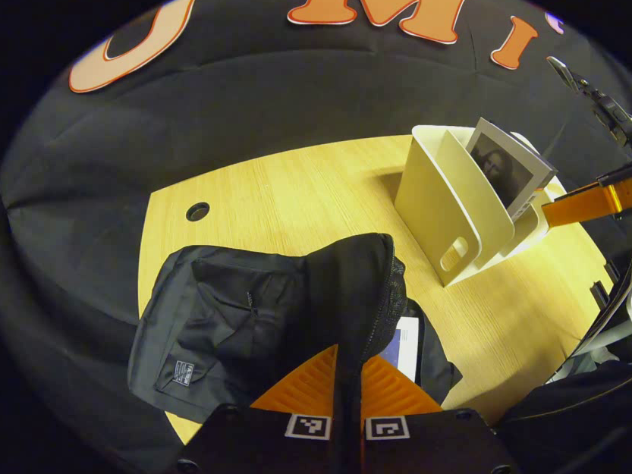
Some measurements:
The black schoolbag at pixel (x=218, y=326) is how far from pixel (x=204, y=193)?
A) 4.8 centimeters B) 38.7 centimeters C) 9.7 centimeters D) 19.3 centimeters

B

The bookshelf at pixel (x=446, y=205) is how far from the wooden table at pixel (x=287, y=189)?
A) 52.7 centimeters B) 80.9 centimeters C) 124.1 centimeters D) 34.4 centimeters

D

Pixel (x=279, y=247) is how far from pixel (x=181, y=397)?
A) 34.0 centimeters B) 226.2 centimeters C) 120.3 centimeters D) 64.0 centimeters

A

